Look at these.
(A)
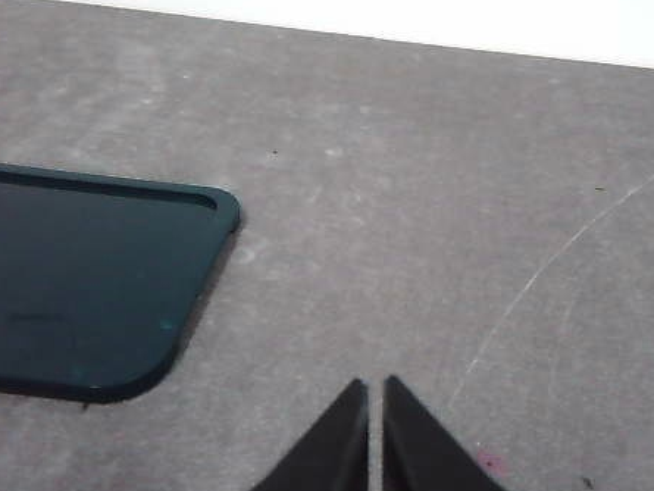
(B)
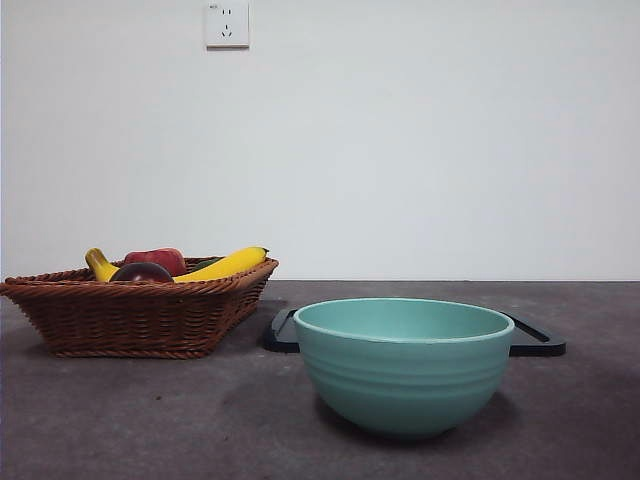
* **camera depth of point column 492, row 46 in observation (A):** 67.8 cm
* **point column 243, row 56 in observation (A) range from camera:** 61.7 cm
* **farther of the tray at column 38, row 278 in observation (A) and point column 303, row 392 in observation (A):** the tray at column 38, row 278 in observation (A)
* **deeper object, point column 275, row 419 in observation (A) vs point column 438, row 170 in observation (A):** point column 438, row 170 in observation (A)
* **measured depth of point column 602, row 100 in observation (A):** 58.8 cm
